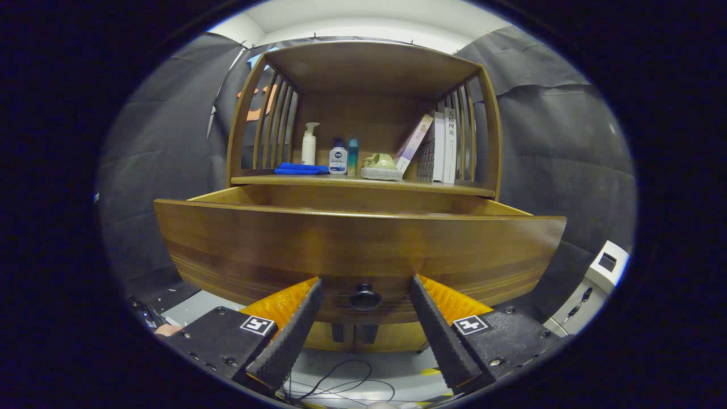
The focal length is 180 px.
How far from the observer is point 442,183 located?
454 millimetres

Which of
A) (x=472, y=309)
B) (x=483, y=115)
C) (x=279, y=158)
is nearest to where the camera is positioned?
(x=472, y=309)

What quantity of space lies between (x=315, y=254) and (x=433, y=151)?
0.468m

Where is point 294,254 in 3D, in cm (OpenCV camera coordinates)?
(-6.0, 4.4, 13.5)

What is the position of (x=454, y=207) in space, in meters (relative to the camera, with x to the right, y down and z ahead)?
(0.202, 0.002, 0.397)

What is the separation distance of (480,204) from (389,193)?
193 millimetres

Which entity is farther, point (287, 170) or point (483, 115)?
point (483, 115)

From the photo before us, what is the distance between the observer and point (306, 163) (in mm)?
543

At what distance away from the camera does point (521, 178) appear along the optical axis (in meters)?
0.640

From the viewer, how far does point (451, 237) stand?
138 millimetres

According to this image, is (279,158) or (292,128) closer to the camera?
(279,158)

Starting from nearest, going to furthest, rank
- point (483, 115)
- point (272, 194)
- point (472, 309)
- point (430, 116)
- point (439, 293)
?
point (472, 309), point (439, 293), point (272, 194), point (430, 116), point (483, 115)

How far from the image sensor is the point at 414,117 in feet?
1.939

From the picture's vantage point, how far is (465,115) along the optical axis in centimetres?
40.5

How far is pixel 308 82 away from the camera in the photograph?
44.5 cm

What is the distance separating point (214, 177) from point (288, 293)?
1.181m

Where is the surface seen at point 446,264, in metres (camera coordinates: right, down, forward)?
(0.069, 0.060, 0.146)

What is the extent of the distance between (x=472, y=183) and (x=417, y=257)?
34.1 cm

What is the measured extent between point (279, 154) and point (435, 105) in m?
0.607

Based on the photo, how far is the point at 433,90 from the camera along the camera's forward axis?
470mm

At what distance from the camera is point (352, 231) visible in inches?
5.20

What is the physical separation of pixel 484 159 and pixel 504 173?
178 mm

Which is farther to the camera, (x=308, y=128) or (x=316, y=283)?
(x=308, y=128)
